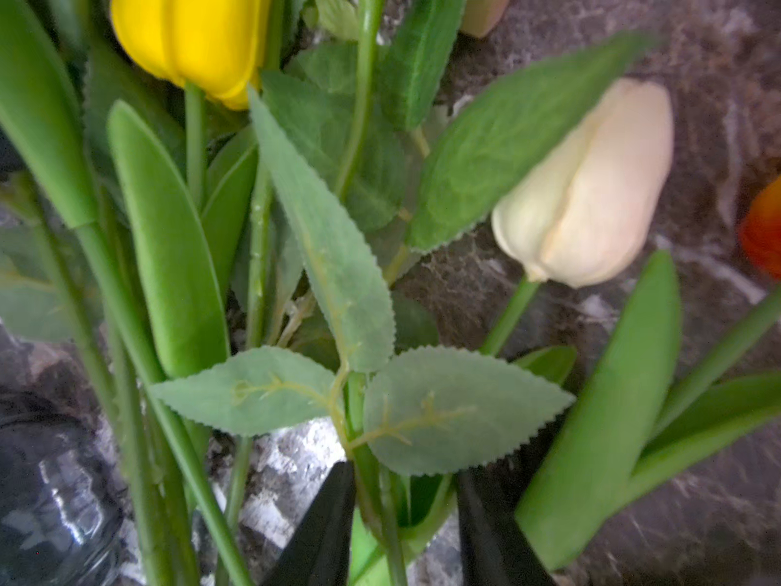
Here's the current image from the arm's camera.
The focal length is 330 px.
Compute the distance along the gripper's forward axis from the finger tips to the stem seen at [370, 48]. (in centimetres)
about 3.9 centimetres
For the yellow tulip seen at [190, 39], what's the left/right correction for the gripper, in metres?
left: 0.054 metres
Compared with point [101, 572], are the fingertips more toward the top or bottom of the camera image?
top
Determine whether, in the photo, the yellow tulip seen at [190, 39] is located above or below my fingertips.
above
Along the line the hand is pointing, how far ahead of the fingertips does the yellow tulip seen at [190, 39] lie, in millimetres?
about 37 millimetres
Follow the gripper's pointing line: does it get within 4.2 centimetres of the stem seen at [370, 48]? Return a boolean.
false
